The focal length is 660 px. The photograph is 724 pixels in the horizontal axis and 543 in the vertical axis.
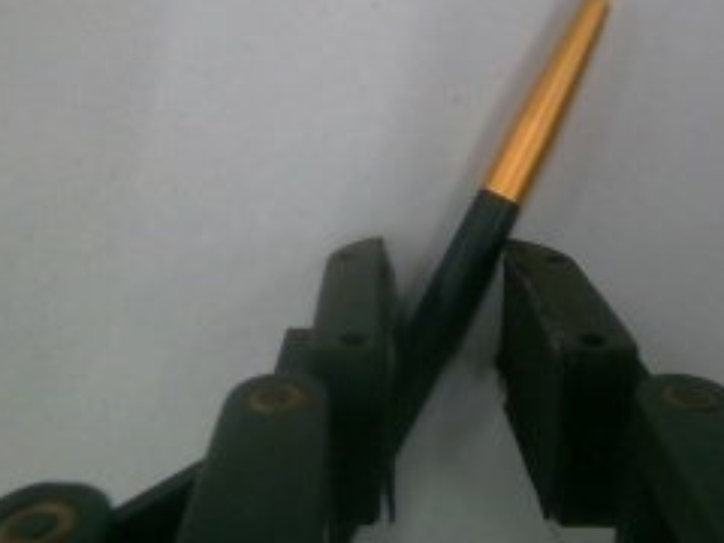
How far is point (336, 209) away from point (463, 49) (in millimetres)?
33

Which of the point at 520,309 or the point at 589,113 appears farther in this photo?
the point at 589,113

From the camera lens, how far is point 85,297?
0.106 metres

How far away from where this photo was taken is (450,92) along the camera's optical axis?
0.105m

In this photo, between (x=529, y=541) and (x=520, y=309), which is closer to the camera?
(x=520, y=309)

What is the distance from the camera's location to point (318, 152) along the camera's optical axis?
0.346 feet

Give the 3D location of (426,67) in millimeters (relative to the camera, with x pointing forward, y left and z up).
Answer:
(105, -11, 33)

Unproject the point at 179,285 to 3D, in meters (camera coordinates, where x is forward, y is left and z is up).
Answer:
(0.106, 0.029, -0.002)

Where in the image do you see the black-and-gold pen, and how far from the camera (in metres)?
(514,188), 0.103 metres

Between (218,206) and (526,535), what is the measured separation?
0.075m

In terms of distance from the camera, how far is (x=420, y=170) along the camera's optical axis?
10.6cm

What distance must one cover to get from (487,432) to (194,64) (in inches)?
3.01

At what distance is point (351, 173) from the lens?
0.346 feet

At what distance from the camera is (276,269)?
106mm

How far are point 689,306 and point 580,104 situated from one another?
0.126ft

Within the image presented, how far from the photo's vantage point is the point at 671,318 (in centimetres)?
10.8

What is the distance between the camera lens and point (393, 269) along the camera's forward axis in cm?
10.1

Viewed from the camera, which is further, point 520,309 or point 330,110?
point 330,110
